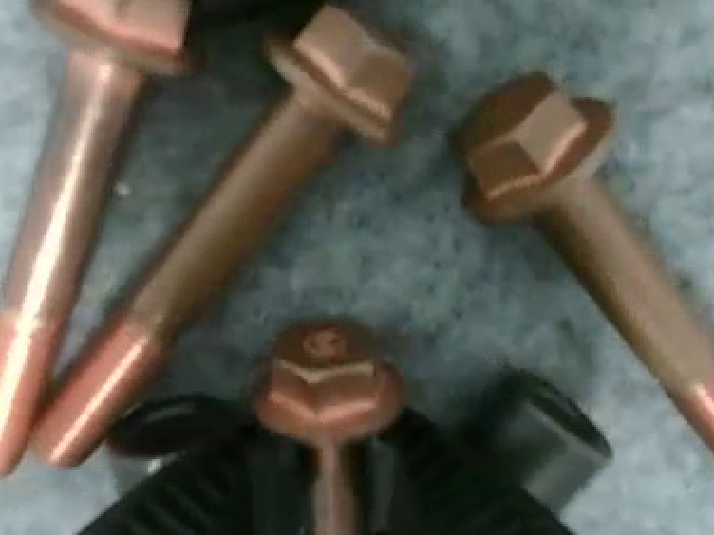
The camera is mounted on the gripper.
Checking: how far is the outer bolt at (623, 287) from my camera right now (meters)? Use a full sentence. The camera sees the outer bolt at (623, 287) at a depth of 0.112 meters.
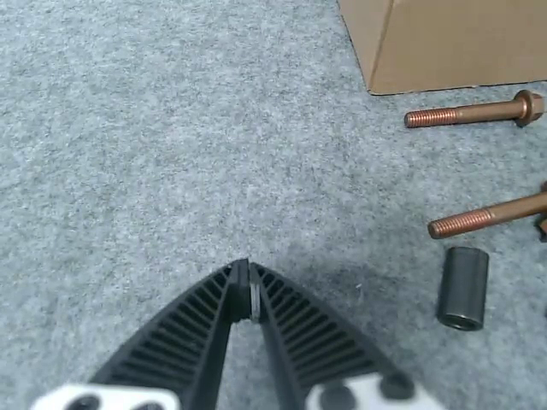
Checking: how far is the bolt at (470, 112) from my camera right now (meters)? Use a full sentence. The camera sees the bolt at (470, 112) at a depth of 0.223 meters.
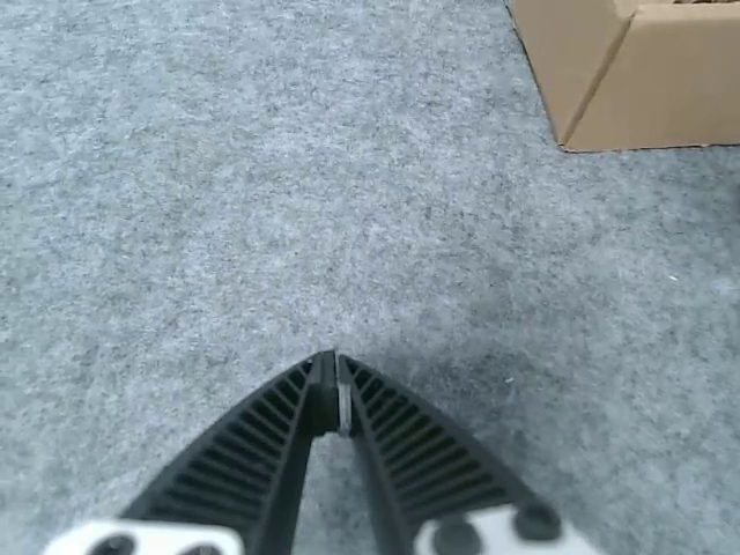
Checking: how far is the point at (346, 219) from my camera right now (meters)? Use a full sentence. The camera sees the point at (346, 219) at a depth of 0.208 meters.
